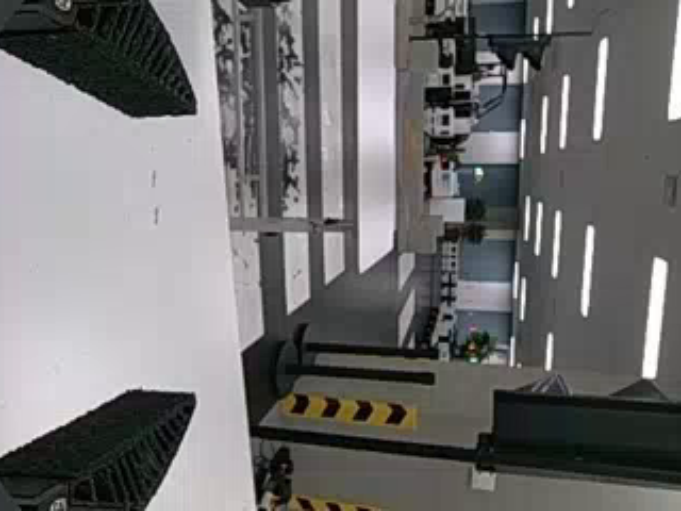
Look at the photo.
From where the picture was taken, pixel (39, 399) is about 35.7 cm away.
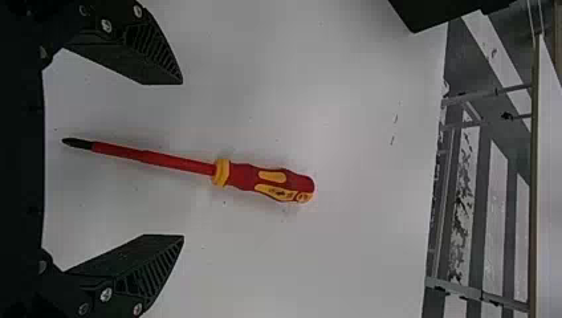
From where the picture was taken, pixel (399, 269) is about 41.8 cm away.
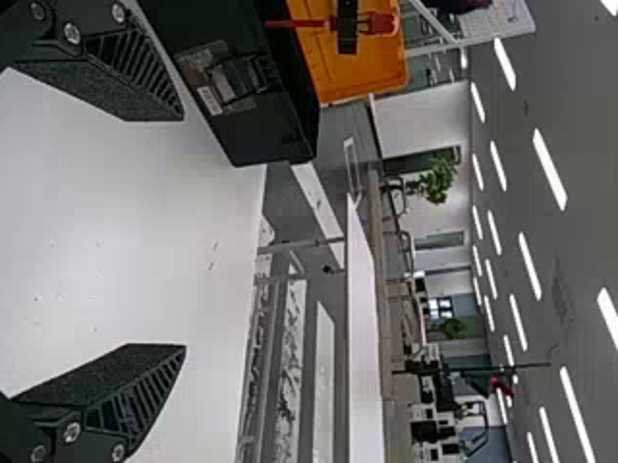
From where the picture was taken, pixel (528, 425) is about 892.0 cm away.
